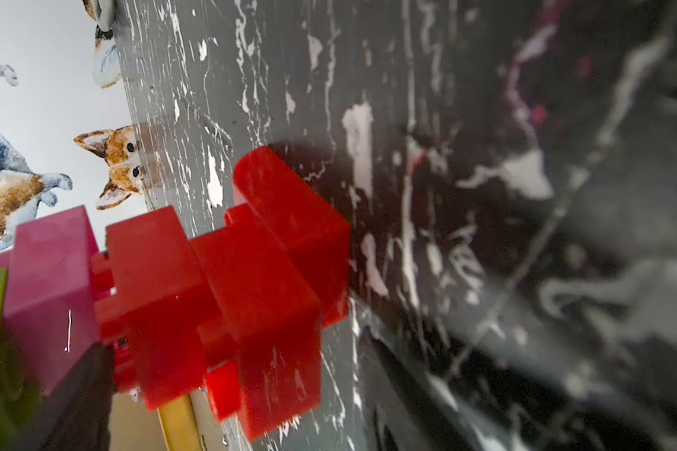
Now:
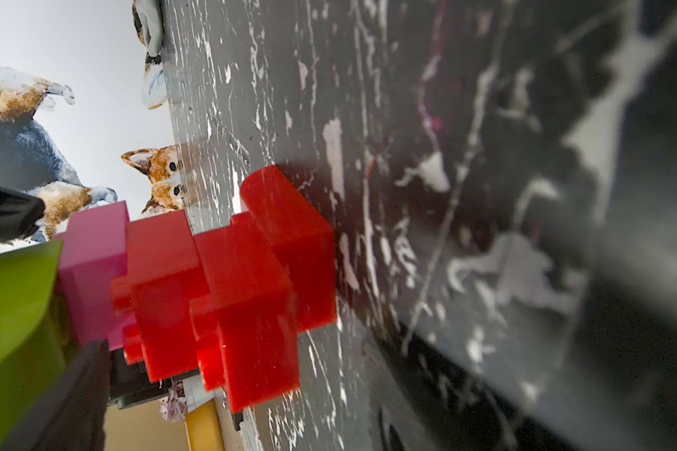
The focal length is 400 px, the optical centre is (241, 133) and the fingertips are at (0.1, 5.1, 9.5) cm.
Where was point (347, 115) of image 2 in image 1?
[384, 100]
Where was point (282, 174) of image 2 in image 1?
[284, 163]
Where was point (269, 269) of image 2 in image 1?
[295, 284]
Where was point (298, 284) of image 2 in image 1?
[317, 292]
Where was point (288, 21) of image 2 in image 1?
out of view
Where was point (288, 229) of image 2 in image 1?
[298, 228]
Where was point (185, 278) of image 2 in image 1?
[188, 299]
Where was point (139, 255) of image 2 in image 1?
[125, 272]
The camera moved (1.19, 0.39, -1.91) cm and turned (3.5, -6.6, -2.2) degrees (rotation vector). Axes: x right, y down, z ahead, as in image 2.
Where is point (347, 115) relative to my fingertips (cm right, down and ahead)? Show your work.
Match in image 1: (384, 100)
Lens distortion: small
Corrected for the turn = (384, 100) rotated by (-3.5, 6.6, 2.2) degrees = (439, 130)
Disparity in x = 439 - 347 = 92 px
Pixels from centre = 439 - 241 = 198 px
Depth = (focal length * move right - pixels from centre * move ahead) / disparity = (400 * 1.19 - 198 * (-1.91)) / 92 = (476 - (-378.18)) / 92 = 854.18 / 92 = 9.3 cm
Right of the camera = (x - centre x) * depth / focal length = (347 - 241) * 9.3 / 400 = 2.5 cm
Down from the camera = (y - centre y) * depth / focal length = (115 - 133) * 9.3 / 400 = -0.4 cm
From the fingertips = (right, down, depth) - fingertips = (2.5, -0.4, 9.3) - (0.1, 5.1, 9.5) = (2.4, -5.5, -0.2) cm
Is that point where the fingertips would close? no
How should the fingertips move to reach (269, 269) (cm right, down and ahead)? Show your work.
Match in image 1: (295, 284)
Lens distortion: small
Corrected for the turn = (295, 284) rotated by (-3.5, 6.6, 2.2) degrees = (338, 319)
Disparity in x = 338 - 269 = 69 px
Pixels from centre = 338 - 241 = 97 px
Depth = (focal length * move right - pixels from centre * move ahead) / disparity = (400 * 1.19 - 97 * (-1.91)) / 69 = (476 - (-185.27)) / 69 = 661.27 / 69 = 9.6 cm
Right of the camera ≈ 0.7 cm
Down from the camera ≈ 3.0 cm
From the fingertips = (right, down, depth) - fingertips = (0.7, 3.0, 9.6) - (0.1, 5.1, 9.5) = (0.6, -2.1, 0.1) cm
Is that point where the fingertips would close? maybe
